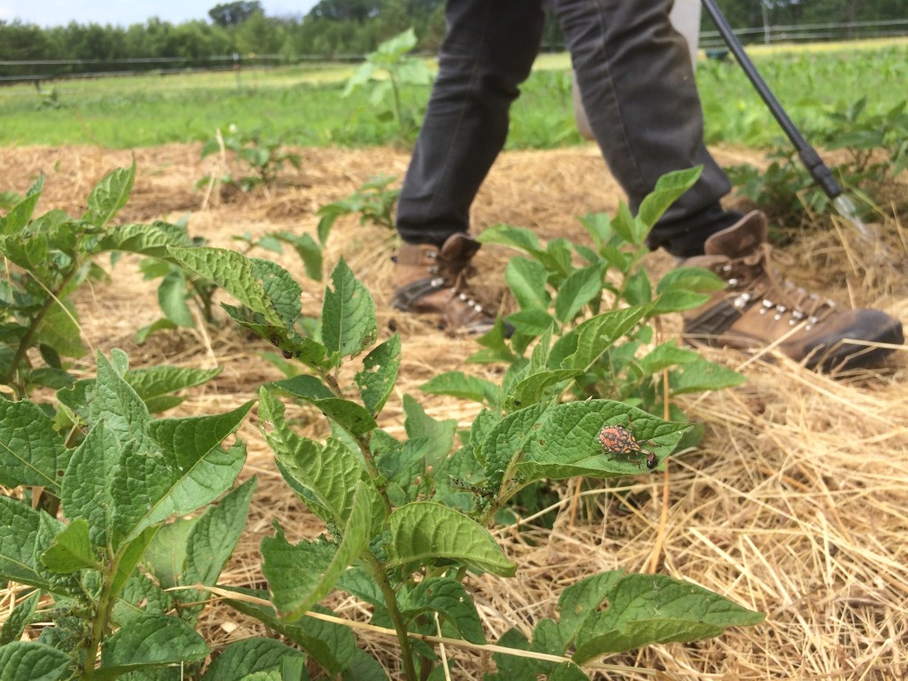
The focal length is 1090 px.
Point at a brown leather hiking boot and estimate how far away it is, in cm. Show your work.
Position in the image: (778, 309)
Edges: (682, 263), (881, 356)
Size in pixels = sqrt((881 - 682)^2 + (356 - 263)^2) = 220 px
Actual size ≈ 26.8 cm
Depth = focal length * actual size / size in pixels = 1090 * 26.8 / 220 = 132.8 cm
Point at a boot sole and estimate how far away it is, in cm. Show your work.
Position in the image: (819, 355)
Edges: (684, 342), (903, 344)
Size in pixels = sqrt((903 - 684)^2 + (344 - 342)^2) = 219 px
Actual size ≈ 25.2 cm
Depth = focal length * actual size / size in pixels = 1090 * 25.2 / 219 = 125.4 cm
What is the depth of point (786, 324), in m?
1.305
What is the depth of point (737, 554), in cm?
92.4
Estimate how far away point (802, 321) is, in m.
1.304
